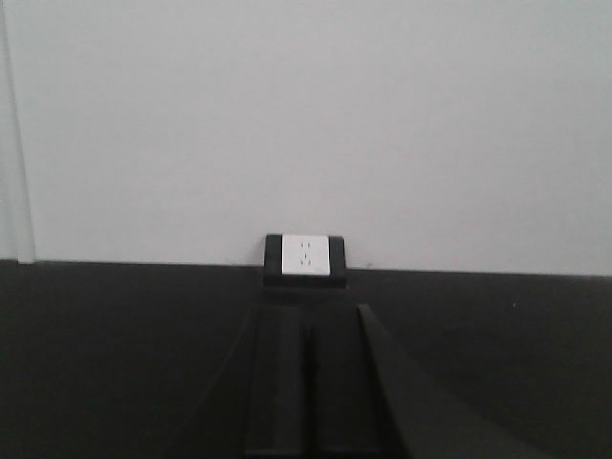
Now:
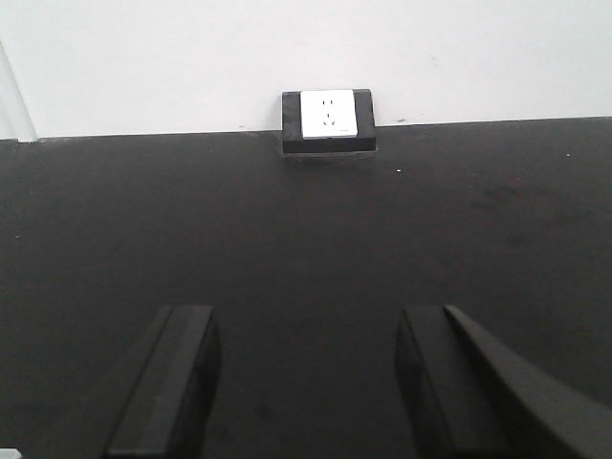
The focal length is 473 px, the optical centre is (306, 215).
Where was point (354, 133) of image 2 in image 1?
[327, 273]
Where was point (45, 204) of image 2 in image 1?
[36, 320]
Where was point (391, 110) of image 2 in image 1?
[361, 255]
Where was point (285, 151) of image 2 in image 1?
[265, 284]
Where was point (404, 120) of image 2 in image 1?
[372, 265]
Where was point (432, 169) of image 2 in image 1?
[396, 310]
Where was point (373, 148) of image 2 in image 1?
[343, 287]
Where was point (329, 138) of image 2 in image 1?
[305, 275]
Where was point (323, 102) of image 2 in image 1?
[302, 245]
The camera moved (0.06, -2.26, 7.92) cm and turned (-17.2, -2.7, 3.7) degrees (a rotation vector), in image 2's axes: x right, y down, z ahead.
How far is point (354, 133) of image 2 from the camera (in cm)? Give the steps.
In image 1: (327, 273)
Lens distortion: small
Without the rotation = (327, 273) rotated by (17.2, 2.7, -3.7) degrees = (349, 128)
Disparity in x = 349 - 354 = -5 px, too small to triangulate
Depth by eye ~ 72.7 cm
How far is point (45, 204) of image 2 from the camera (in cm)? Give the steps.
In image 1: (36, 320)
Lens distortion: small
Without the rotation = (36, 320) rotated by (17.2, 2.7, -3.7) degrees = (74, 191)
Disparity in x = 74 - 45 = 29 px
Pixels from centre = 74 - 306 = -232 px
Depth = (focal length * move right - pixels from centre * move ahead) / disparity = (473 * 0.06 - (-232) * 7.92) / 29 = (28.38 - (-1837.44)) / 29 = 1865.82 / 29 = 64.3 cm
